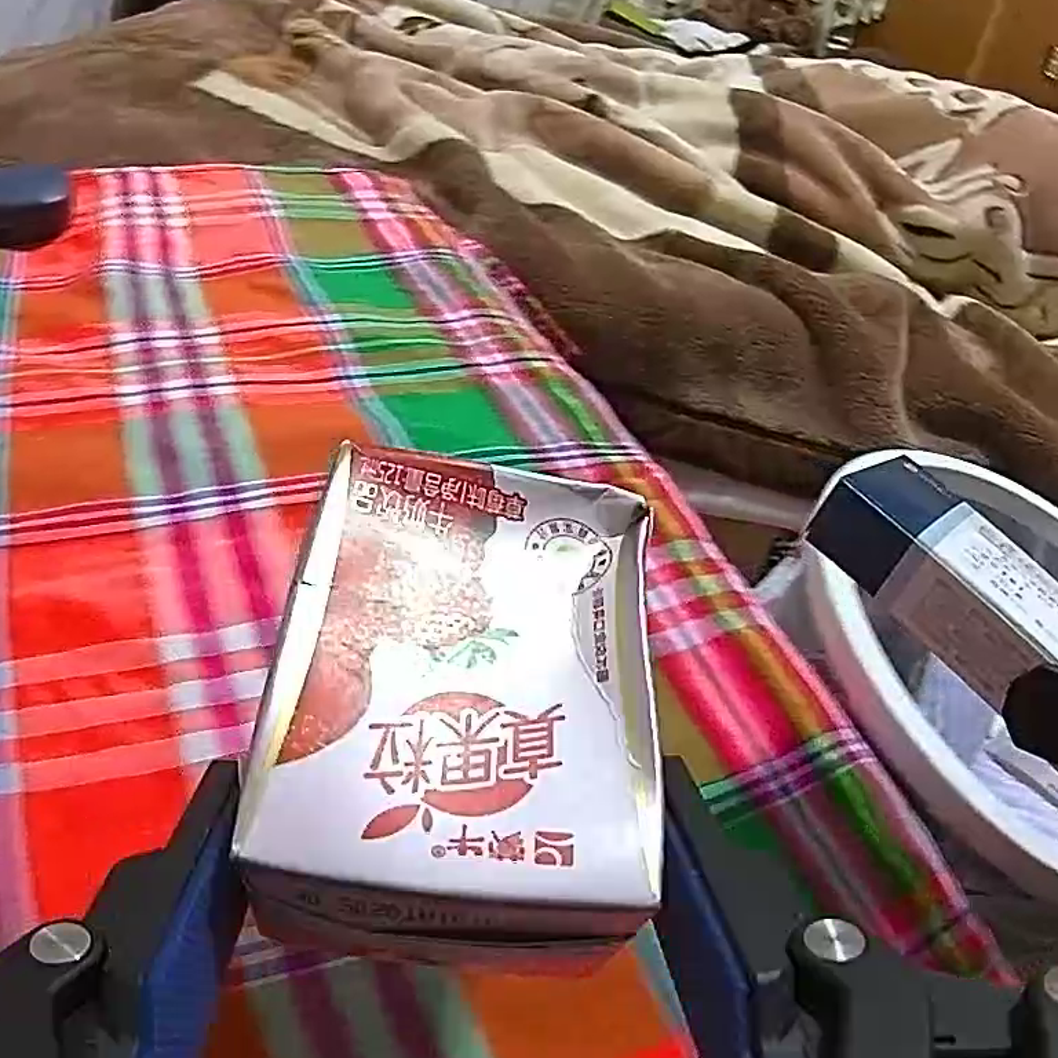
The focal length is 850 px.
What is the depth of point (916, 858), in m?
0.208
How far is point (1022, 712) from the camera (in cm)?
14.7
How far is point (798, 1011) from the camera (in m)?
0.069
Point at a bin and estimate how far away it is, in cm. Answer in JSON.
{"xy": [861, 681], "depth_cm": 25.3}
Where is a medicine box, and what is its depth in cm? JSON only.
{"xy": [958, 584], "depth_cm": 15.9}
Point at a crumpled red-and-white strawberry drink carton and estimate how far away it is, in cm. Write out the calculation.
Pixel: (462, 708)
Endpoints: (263, 685), (657, 738)
Size in the image = sqrt((657 - 263)^2 + (738 - 685)^2) = 398 px
Actual size ≈ 5.1 cm
Distance from the camera = focal length * actual size / size in the image = 850 * 5.1 / 398 = 10.9 cm
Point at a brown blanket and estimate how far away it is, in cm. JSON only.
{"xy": [806, 212], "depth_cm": 79.4}
